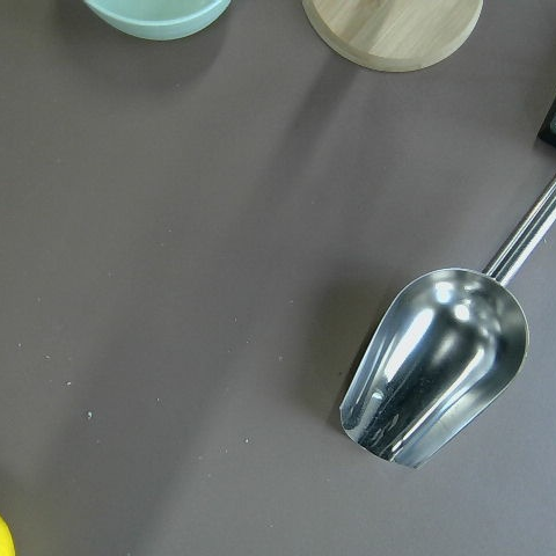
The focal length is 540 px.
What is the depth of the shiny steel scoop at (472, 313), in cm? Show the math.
Physical span ~ 8.6 cm
Endpoints: (431, 272), (521, 362)
Span in the image = sqrt((521 - 431)**2 + (362 - 272)**2) = 127 px
Distance from the camera = focal length * physical span / span in the image = 540 * 8.6 / 127 = 36.6 cm
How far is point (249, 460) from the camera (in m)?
0.39
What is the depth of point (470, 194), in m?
0.42
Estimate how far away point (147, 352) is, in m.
0.39
